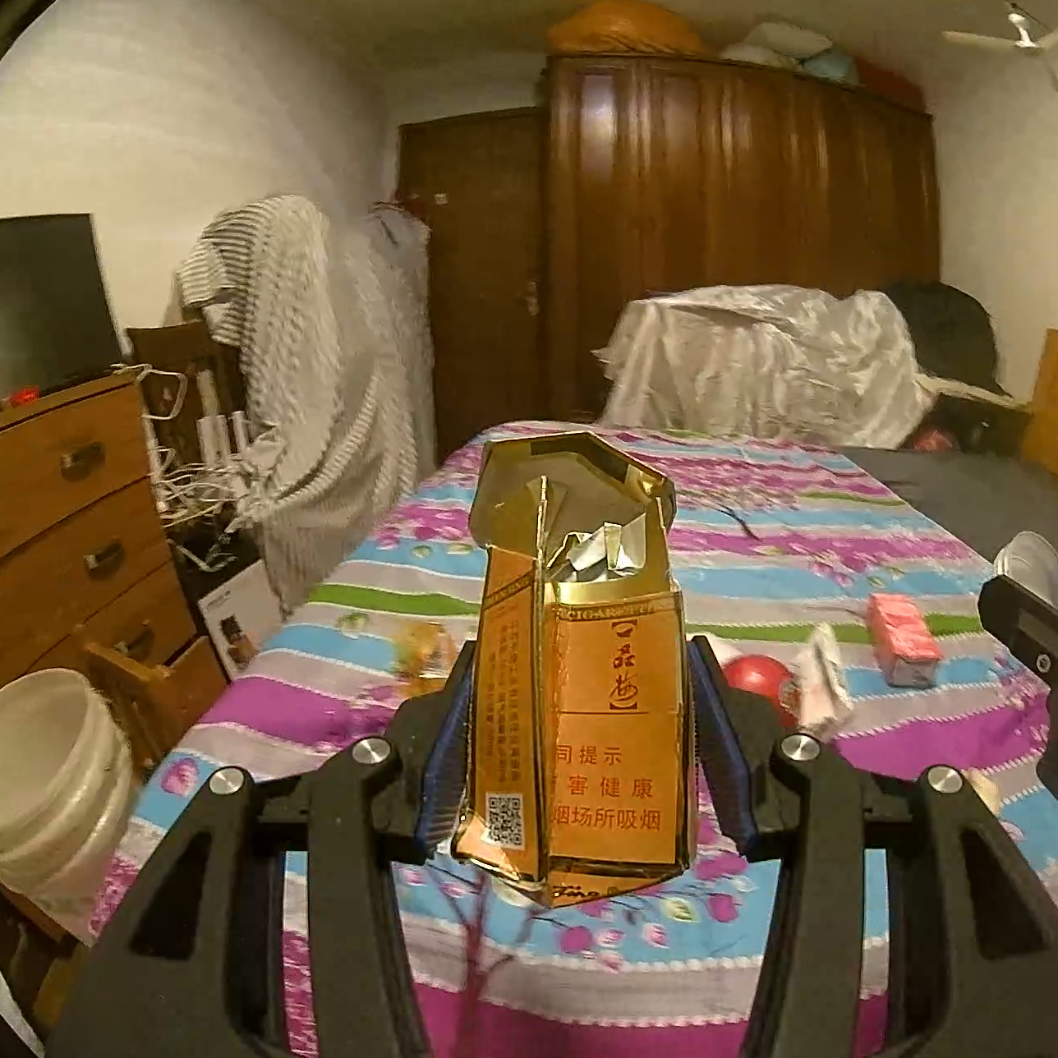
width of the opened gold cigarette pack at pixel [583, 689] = 4.5 cm
